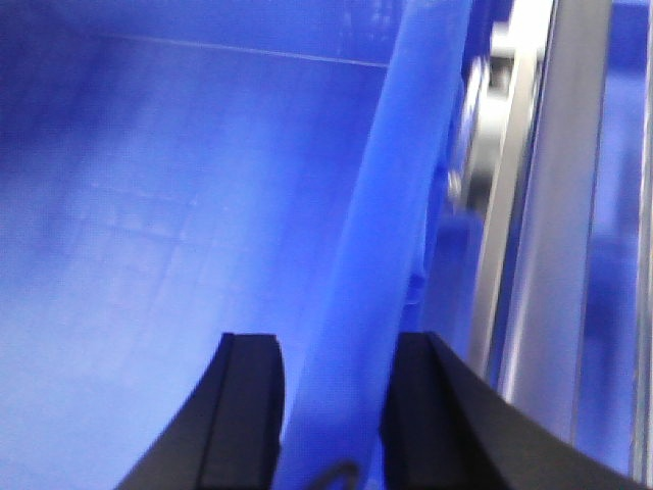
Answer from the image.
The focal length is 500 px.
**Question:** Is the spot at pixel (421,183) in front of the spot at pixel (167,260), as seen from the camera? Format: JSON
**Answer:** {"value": true}

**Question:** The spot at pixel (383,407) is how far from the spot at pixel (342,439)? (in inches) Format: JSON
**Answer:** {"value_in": 0.4}

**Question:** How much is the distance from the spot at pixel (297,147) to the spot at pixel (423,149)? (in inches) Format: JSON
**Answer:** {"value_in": 6.6}

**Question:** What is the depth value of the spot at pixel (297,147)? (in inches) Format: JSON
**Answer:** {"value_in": 11.7}

